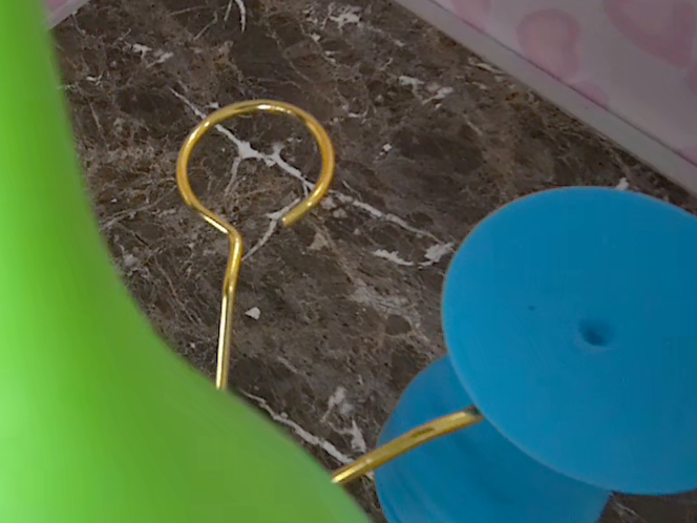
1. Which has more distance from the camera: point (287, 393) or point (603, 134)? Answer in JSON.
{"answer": "point (603, 134)"}
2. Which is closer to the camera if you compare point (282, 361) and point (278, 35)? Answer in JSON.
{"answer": "point (282, 361)"}
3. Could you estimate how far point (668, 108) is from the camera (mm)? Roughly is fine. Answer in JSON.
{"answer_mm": 613}
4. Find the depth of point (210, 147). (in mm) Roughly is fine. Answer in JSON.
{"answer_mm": 601}
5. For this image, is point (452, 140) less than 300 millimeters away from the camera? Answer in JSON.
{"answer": false}
